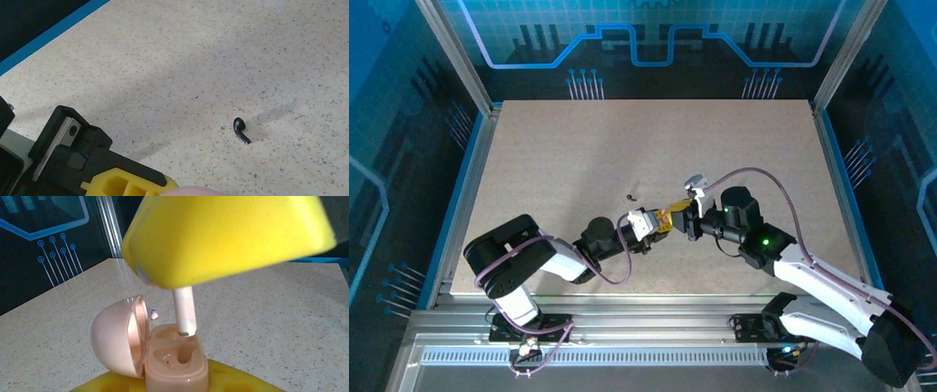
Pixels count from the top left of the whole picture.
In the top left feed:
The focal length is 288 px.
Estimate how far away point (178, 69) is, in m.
0.441
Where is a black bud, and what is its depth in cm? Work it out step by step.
Pixel: (241, 129)
Opposite edges: (236, 117), (244, 142)
Apparent span = sqrt((244 - 236)^2 + (142 - 117)^2) = 26 px
True span: about 3.0 cm
Depth = focal length * true span / apparent span = 288 * 3.0 / 26 = 33.2 cm
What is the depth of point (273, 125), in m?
0.327
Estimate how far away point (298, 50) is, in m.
0.388
